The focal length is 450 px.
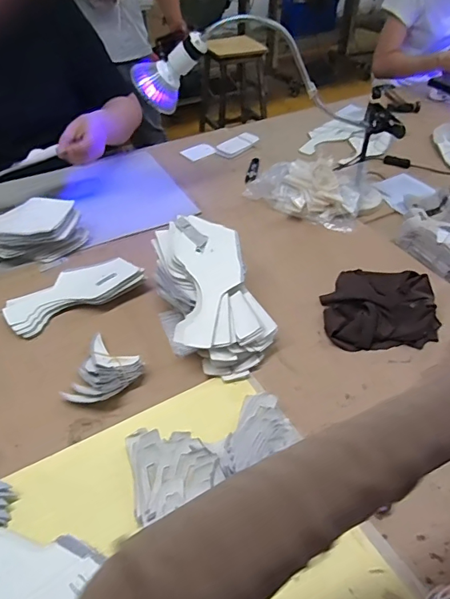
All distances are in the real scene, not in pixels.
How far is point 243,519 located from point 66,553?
258 millimetres

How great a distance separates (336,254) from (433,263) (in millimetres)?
161

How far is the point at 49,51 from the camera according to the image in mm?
846

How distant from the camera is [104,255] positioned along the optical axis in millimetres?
717

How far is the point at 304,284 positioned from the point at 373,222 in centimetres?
30.9

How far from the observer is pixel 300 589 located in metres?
0.408

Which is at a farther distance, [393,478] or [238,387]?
[238,387]

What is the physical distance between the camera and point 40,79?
87.4 cm

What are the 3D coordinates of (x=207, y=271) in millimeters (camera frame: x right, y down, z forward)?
(-23, -37, 588)

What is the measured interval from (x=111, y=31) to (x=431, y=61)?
96.8cm

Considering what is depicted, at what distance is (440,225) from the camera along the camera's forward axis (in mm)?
758

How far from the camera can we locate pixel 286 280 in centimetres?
71.2

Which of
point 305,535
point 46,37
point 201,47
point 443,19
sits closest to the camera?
point 305,535

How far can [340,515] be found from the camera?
9.28 inches

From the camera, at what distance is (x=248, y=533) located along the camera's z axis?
0.760 feet

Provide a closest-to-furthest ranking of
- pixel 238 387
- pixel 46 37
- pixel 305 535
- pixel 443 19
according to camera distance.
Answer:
pixel 305 535
pixel 238 387
pixel 46 37
pixel 443 19

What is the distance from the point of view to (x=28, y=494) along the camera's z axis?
0.468 meters

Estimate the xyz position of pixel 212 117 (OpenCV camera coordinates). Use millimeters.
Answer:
(-73, -1033, 2536)

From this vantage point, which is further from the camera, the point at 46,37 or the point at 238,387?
the point at 46,37

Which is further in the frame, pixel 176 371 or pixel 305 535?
pixel 176 371

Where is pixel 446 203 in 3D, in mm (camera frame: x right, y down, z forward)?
(414, -179, 836)

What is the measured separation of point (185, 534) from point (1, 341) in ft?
1.572

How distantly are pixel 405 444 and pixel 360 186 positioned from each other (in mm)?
730
